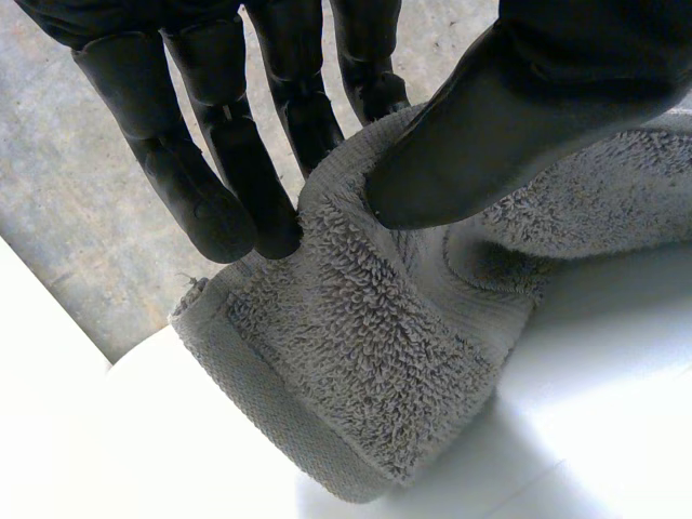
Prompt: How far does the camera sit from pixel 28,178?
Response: Maybe 21.7 inches.

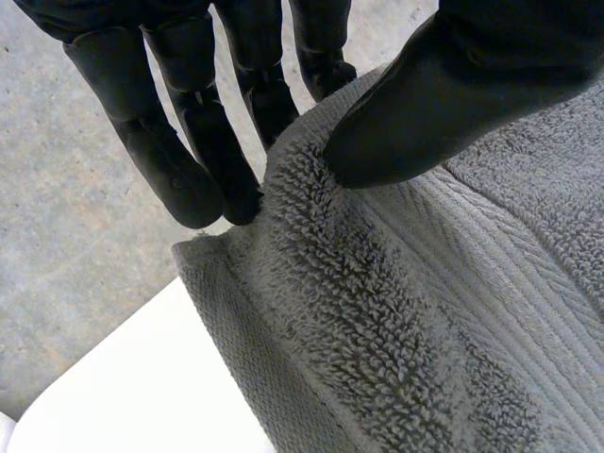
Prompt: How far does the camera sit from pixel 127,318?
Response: Maybe 22.4 inches.

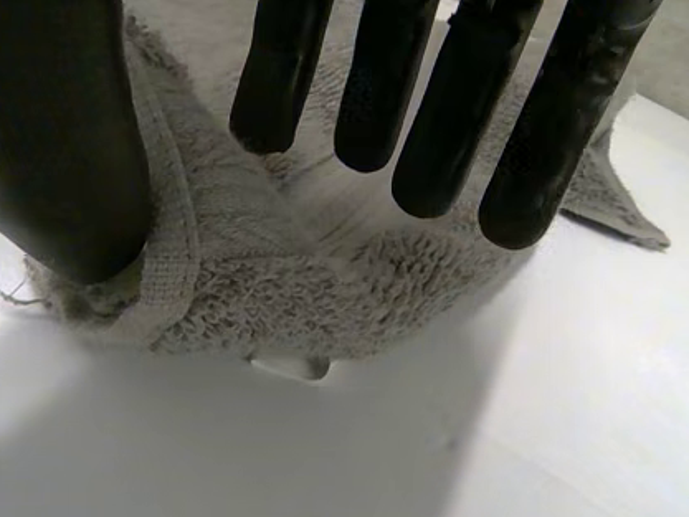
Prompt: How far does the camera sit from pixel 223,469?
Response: Maybe 4.8 inches.

